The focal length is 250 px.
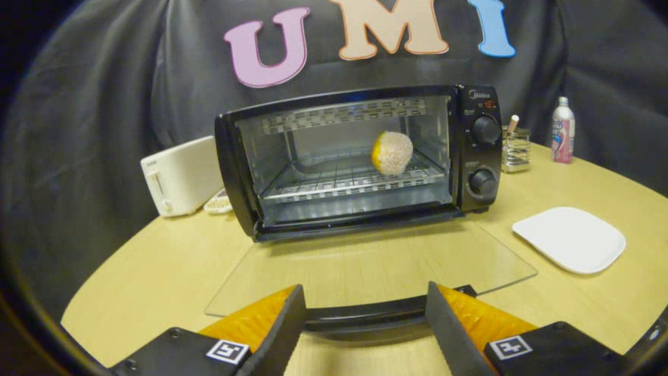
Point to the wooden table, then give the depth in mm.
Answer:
[182, 265], 316 mm

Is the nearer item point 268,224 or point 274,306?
point 274,306

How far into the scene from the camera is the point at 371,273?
24.5cm

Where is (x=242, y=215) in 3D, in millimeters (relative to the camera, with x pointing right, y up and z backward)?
(-115, -38, -294)

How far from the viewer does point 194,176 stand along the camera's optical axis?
524mm

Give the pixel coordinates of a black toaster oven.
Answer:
(364,160)

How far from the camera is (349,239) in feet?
1.052

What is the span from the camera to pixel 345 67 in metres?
0.665

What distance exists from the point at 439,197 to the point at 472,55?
0.668m

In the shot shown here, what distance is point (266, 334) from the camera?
8.6cm

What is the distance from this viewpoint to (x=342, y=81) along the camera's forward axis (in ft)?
2.247

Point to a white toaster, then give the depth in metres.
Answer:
(181, 176), 0.481 metres

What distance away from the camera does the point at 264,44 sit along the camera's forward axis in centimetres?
64.6

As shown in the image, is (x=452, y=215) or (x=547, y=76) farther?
(x=547, y=76)

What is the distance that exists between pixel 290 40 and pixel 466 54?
565 millimetres

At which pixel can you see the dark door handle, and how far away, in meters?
(364,318), 0.142 meters

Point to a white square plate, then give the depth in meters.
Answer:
[570, 239], 0.181 meters

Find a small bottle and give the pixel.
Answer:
[563, 130]

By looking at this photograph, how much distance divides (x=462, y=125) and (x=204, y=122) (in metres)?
0.820

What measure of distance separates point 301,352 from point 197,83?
920mm

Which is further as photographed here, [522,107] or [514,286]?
[522,107]

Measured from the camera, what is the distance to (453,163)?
273 mm

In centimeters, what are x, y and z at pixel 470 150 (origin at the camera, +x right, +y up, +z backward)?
(15.9, 5.2, -25.8)
